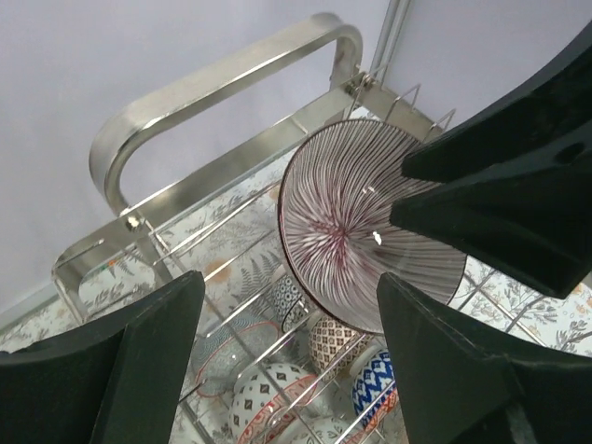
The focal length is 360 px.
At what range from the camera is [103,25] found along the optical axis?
13.89 inches

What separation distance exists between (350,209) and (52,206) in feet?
1.356

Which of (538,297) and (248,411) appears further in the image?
(538,297)

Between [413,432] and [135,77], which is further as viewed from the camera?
[135,77]

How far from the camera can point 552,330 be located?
56.6cm

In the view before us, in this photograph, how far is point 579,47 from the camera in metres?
0.149

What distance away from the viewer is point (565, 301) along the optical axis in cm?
59.2

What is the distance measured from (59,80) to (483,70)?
24.67 inches

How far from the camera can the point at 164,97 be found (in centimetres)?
18.7

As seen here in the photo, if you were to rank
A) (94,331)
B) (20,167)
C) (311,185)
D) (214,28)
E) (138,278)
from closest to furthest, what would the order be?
(94,331), (311,185), (20,167), (214,28), (138,278)

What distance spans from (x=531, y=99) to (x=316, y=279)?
0.442 ft

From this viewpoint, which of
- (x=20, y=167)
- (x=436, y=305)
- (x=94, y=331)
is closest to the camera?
(x=94, y=331)

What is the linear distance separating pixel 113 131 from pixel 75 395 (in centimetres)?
15.0

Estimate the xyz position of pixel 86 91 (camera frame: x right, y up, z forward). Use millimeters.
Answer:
(-224, 139, 386)

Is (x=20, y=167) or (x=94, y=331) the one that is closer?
(x=94, y=331)

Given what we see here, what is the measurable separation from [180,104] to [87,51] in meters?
0.253

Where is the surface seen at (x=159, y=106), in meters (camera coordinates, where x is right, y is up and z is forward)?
(-0.069, 0.058, 0.184)

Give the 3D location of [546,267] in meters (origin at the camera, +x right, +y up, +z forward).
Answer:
(0.108, -0.019, 0.153)

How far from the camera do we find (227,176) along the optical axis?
240mm

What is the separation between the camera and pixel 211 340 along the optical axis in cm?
43.0

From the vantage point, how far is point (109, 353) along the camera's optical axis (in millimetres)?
71

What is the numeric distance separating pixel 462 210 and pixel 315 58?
54.5 centimetres

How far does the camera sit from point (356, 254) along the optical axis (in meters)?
0.225
